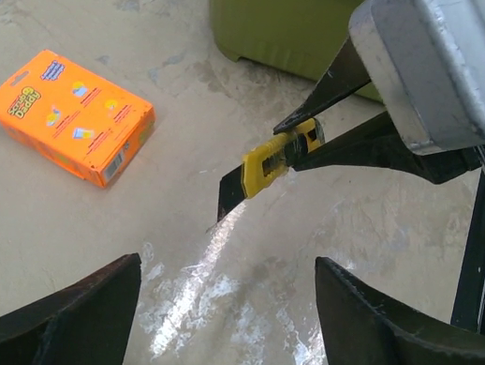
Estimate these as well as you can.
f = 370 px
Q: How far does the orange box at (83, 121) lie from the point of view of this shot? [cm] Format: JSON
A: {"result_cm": 39.3}
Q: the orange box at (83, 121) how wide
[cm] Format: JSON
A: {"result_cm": 10.8}
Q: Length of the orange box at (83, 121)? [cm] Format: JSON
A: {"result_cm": 16.0}
